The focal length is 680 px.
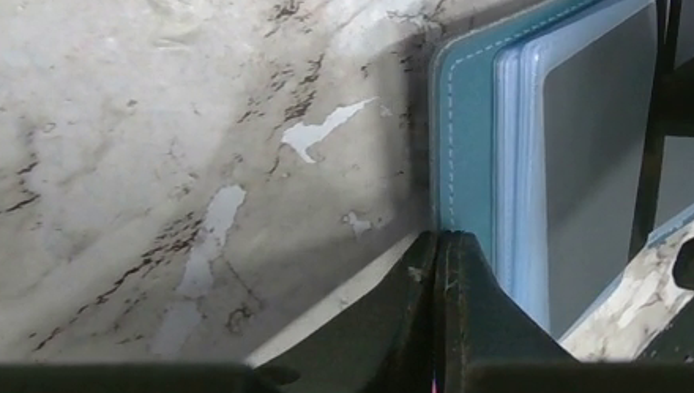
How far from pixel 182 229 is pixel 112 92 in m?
0.028

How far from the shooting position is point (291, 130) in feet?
0.423

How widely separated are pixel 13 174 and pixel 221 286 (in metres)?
0.042

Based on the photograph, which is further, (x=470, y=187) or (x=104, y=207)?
(x=470, y=187)

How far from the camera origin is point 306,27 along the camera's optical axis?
12.2cm

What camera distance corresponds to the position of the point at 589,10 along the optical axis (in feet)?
0.473

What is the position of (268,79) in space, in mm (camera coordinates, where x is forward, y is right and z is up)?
(122, -13, 20)

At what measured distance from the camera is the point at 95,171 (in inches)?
4.43

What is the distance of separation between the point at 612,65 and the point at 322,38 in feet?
0.245

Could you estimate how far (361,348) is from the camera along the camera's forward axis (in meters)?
0.085

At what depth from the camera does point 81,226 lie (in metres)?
0.115

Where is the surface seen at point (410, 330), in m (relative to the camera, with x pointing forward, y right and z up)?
(0.093, 0.009, -0.018)

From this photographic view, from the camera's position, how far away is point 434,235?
141 mm

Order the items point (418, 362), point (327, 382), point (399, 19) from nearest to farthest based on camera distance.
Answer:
point (327, 382) < point (418, 362) < point (399, 19)

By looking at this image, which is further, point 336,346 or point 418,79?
point 418,79

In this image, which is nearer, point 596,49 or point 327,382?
point 327,382

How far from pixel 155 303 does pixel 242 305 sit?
1.7 cm

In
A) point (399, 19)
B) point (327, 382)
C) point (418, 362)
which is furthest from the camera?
point (399, 19)

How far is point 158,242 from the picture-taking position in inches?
4.86

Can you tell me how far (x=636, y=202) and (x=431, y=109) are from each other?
0.296ft

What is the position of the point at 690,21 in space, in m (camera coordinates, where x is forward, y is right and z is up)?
(0.174, 0.095, 0.049)

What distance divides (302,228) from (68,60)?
0.177ft

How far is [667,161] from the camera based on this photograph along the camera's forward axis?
195 mm
